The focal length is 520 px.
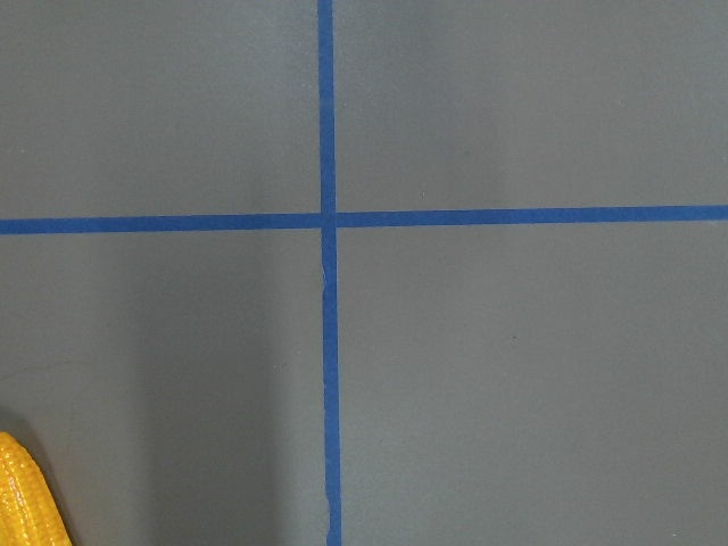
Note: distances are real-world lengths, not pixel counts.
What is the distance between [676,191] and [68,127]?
1.338ft

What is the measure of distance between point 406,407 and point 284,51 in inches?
9.85

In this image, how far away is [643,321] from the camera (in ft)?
1.160

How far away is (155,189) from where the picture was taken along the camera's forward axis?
346mm

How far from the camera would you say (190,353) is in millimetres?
345

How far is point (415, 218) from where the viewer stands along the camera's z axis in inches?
13.77

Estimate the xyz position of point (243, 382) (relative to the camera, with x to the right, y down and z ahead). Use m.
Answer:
(-0.079, 0.074, 0.346)

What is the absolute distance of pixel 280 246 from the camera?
0.347m

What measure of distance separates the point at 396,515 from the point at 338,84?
0.289 meters

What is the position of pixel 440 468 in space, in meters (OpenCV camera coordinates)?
(0.051, 0.131, 0.349)

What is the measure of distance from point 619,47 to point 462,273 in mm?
187

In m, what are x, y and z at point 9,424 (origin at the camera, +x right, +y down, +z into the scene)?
(-0.232, 0.100, 0.341)

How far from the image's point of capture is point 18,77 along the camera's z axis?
0.344m

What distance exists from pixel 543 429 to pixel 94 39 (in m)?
0.395

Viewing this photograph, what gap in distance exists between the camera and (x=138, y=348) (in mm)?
344

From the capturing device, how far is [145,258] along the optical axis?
1.132 ft

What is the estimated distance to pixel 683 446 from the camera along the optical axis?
0.353 metres

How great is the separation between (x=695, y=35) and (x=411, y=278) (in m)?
0.255
